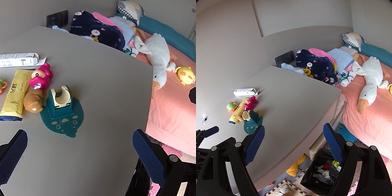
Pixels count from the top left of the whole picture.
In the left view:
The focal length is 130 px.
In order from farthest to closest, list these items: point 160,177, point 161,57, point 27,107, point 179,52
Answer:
point 179,52
point 161,57
point 27,107
point 160,177

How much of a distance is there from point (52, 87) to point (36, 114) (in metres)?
0.075

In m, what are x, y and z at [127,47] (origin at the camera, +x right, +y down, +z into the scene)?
(0.216, -0.353, 0.841)

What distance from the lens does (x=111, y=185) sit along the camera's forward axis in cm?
16.7

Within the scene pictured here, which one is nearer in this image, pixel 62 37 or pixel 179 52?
pixel 62 37

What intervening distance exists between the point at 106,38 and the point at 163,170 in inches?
23.67

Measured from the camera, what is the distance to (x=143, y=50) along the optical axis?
38.01 inches

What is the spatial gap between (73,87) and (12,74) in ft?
0.511

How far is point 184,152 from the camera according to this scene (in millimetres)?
1009

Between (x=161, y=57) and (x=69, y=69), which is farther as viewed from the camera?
(x=161, y=57)

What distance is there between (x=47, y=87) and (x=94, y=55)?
0.191m

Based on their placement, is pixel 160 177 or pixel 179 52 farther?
pixel 179 52

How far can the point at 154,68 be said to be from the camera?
2.677 ft

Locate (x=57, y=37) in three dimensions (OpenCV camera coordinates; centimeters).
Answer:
(-13.6, -21.3, 40.1)

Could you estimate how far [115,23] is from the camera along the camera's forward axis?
95.8 cm

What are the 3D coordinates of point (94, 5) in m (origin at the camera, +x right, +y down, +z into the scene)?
(-0.003, -0.739, 0.838)

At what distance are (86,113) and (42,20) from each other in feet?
1.576

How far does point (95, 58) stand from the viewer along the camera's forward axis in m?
0.362

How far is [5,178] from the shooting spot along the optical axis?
54 millimetres

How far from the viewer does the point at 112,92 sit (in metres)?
0.290

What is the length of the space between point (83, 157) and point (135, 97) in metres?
0.183

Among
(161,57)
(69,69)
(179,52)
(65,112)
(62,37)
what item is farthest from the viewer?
(179,52)

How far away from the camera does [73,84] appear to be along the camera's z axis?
277mm
